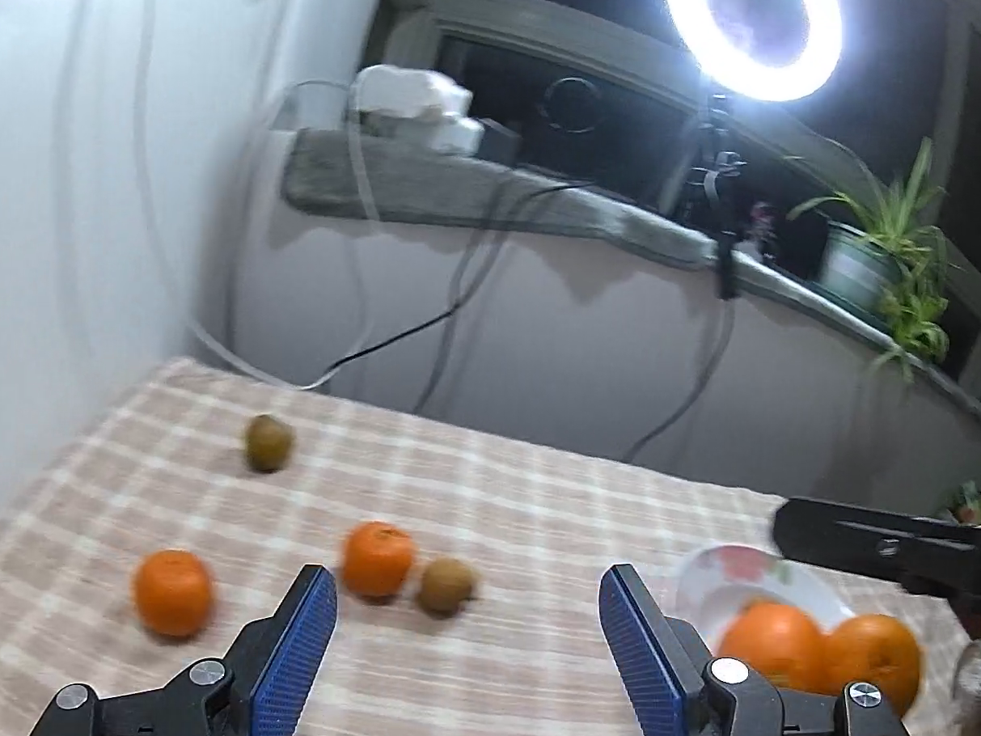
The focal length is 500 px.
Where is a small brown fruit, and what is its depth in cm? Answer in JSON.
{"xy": [268, 441], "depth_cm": 27.9}
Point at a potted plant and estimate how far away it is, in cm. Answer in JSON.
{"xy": [875, 255], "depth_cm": 45.5}
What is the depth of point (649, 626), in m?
0.090
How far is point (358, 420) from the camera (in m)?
0.355
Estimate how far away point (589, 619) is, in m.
0.255
